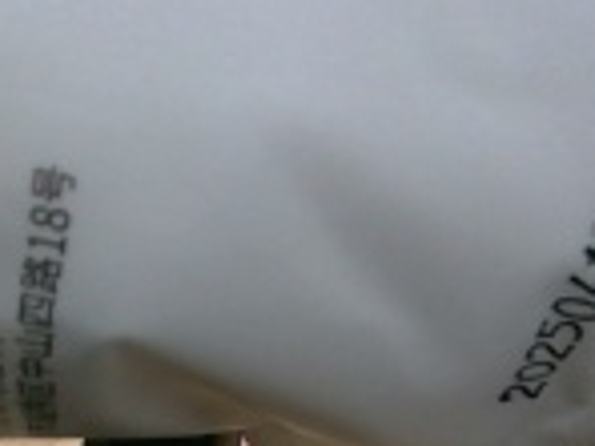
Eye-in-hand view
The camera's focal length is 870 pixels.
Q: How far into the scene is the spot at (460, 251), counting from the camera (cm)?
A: 5.6 cm or so.
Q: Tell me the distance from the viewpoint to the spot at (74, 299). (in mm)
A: 55 mm.
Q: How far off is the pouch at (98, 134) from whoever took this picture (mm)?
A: Approximately 53 mm.
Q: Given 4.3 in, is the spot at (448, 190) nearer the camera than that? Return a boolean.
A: true
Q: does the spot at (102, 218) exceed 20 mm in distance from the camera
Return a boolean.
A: true
